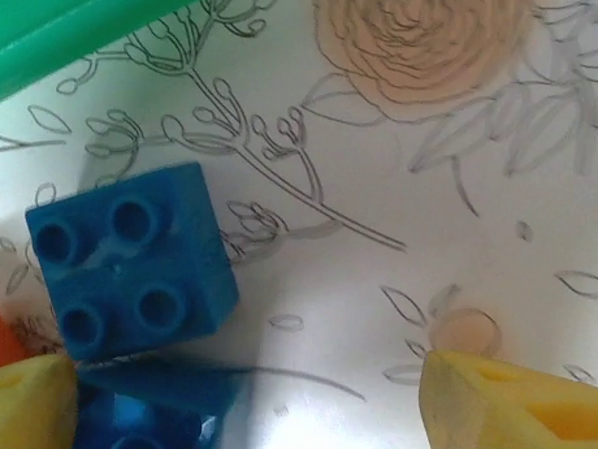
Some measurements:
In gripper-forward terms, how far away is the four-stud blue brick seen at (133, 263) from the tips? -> 0.9 cm.
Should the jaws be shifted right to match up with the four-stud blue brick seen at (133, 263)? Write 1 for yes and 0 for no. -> 0
